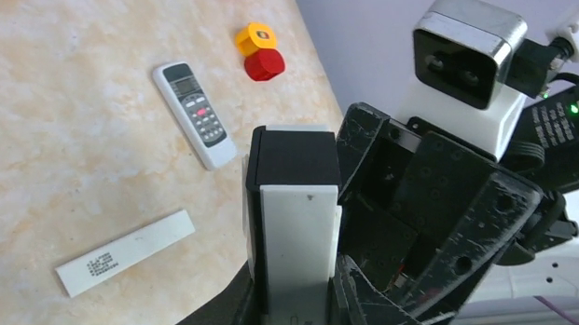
Which way, right or left, should the remote control be pushed, as seen from the camera, to bring it to the middle of the picture?
A. left
B. right
-> B
If someone wants to set a spoon beside the remote control on the same side as the gripper, which side, left or right, in the camera's view should they use?
A. left
B. right
-> B
